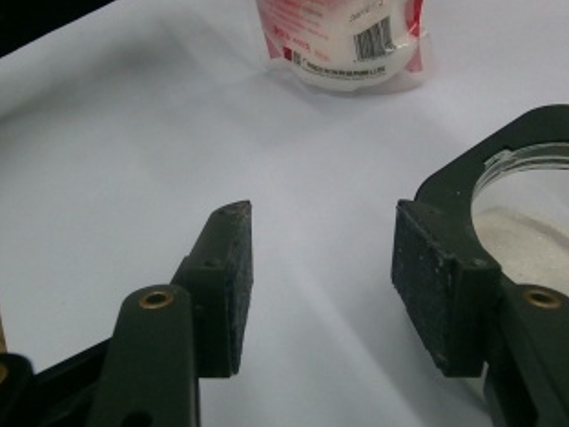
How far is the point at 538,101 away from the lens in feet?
0.768

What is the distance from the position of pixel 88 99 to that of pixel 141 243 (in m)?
0.171

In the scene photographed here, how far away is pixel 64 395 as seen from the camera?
0.208 ft

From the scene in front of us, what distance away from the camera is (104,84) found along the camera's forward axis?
1.133 feet

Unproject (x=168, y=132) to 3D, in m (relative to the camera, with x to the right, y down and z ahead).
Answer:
(-0.085, -0.060, 0.293)

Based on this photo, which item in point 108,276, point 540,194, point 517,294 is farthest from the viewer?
point 108,276

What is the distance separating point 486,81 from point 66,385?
0.275 metres

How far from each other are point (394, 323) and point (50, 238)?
222 millimetres

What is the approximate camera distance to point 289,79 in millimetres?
295

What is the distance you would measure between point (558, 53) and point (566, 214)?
126mm

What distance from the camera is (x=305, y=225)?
222 millimetres

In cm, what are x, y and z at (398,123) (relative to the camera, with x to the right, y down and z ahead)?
(7.2, -5.7, 24.9)

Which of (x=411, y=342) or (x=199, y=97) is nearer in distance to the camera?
(x=411, y=342)

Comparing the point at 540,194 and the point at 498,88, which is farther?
the point at 498,88

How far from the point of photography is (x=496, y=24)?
0.915ft

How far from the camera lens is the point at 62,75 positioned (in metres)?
0.367

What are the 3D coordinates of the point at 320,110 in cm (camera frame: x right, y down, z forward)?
(2.5, -7.0, 27.0)

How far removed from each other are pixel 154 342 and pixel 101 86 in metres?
0.342

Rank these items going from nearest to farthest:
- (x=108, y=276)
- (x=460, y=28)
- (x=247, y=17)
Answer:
(x=108, y=276)
(x=460, y=28)
(x=247, y=17)

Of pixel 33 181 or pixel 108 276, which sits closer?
pixel 108 276

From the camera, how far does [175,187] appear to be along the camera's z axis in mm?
261

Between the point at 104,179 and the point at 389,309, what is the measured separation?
0.212 meters

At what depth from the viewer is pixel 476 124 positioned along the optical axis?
23.4 centimetres
